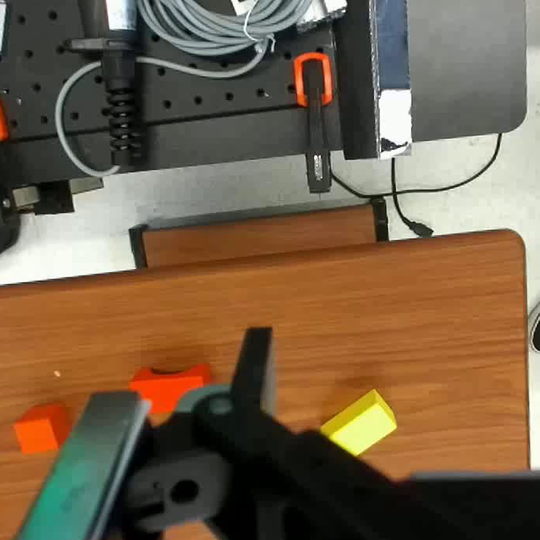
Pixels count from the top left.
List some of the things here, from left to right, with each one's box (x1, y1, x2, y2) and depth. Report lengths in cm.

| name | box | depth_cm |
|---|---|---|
| orange block | [14, 402, 71, 454] | 47.5 |
| coiled gray cable | [55, 0, 312, 177] | 43.1 |
| orange block | [129, 364, 210, 414] | 46.7 |
| black orange clamp | [293, 52, 333, 193] | 45.2 |
| yellow block | [321, 390, 397, 455] | 47.8 |

